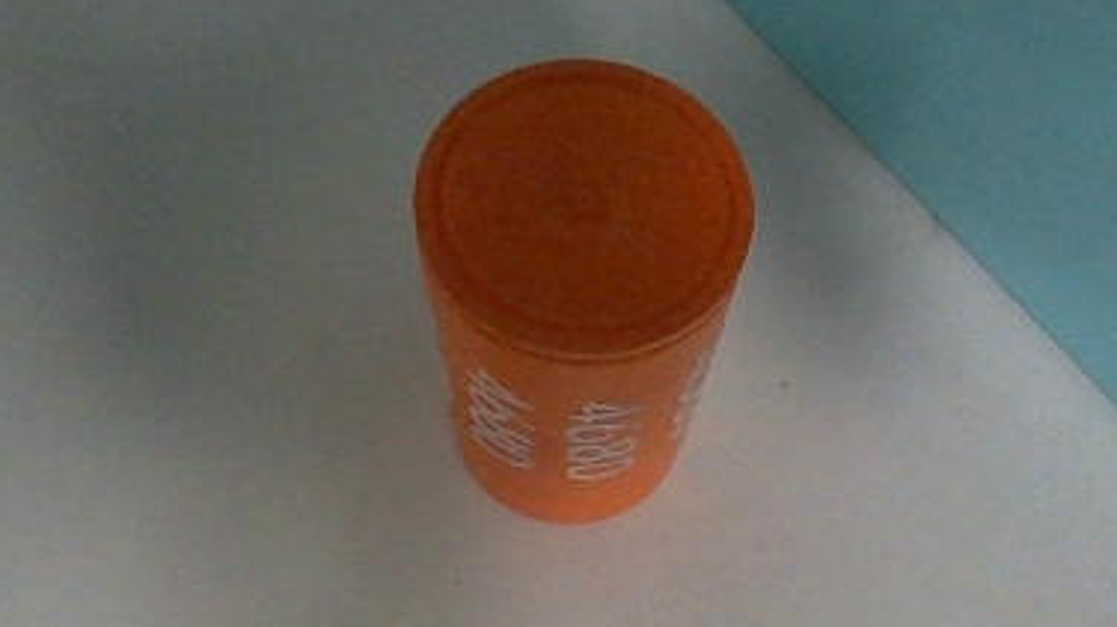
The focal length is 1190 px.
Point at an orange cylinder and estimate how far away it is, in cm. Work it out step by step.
Pixel: (580, 203)
Edge pixels: (421, 237), (716, 336)
Size in the image = sqrt((716 - 421)**2 + (336 - 237)**2) = 311 px
Real size ~ 4.2 cm
Distance = focal length * real size / size in the image = 1190 * 4.2 / 311 = 16.1 cm
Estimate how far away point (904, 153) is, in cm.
25.1
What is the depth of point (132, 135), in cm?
24.7
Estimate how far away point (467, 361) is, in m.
0.17
